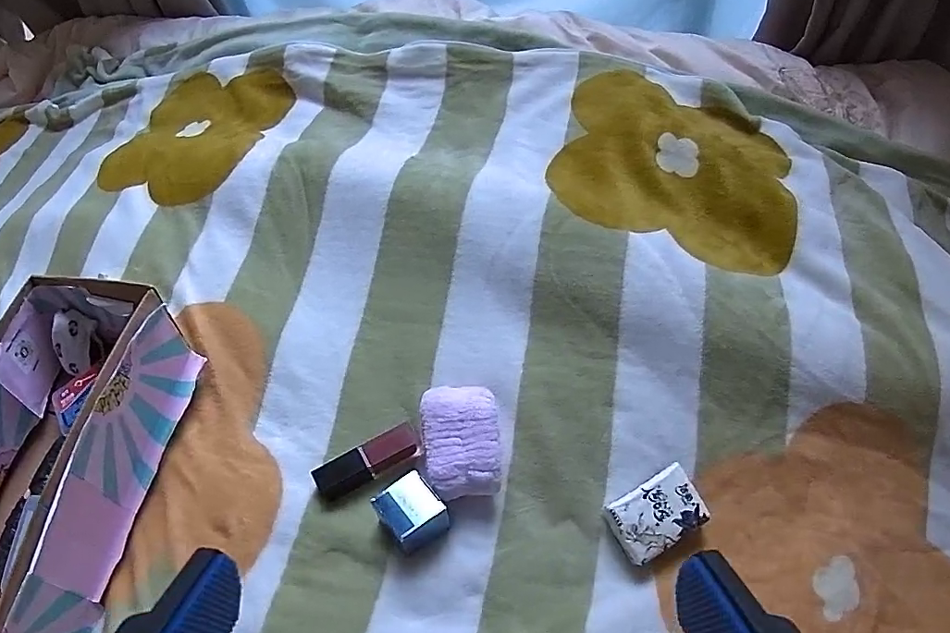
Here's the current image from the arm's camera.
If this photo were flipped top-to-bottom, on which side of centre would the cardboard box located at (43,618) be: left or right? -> left
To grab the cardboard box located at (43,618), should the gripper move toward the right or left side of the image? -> left
